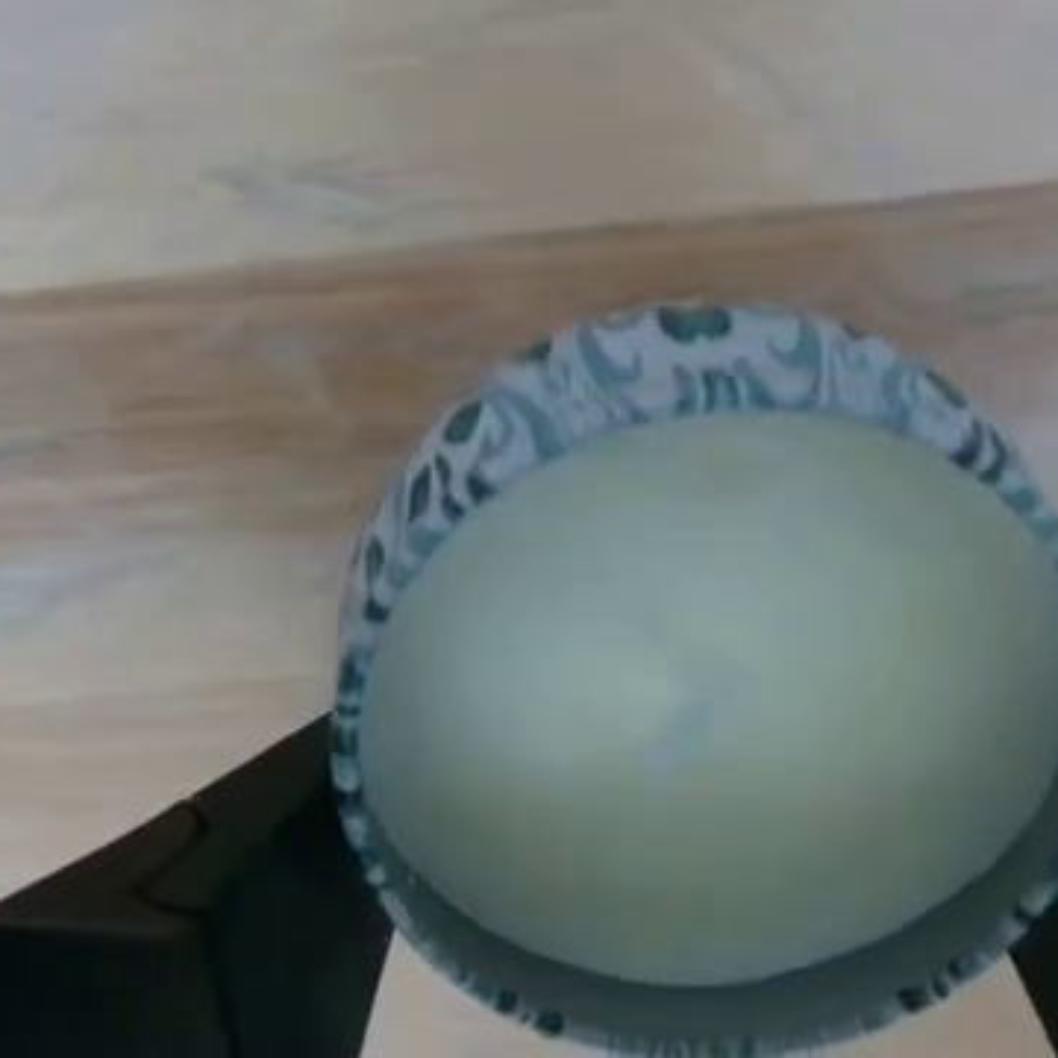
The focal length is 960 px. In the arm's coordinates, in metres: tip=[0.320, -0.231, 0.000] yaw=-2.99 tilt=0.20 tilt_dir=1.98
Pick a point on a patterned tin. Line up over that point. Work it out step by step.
Patterned tin: pixel (721, 692)
Spot straight below the gripper: (668, 704)
Gap right in the image ≈ 0.002 m
Gap up in the image ≈ 0.018 m
Image right, in the arm's axes = (cos(yaw), sin(yaw)) = (cos(-2.99), sin(-2.99)) = (-0.989, -0.151)
Image up, in the arm's axes = (-sin(yaw), cos(yaw)) = (0.151, -0.989)
Move = gap right × image right + gap up × image up = 0.002 × (-0.989, -0.151) + 0.018 × (0.151, -0.989) = (0.001, -0.018) m
New position = tip + move = (0.320, -0.231) + (0.001, -0.018) = (0.321, -0.249) m
Length of the move = √(0.001² + (-0.018)²) = 0.018 m
Lined up already (within 0.02 m)? 0.018 < 0.02, so yes
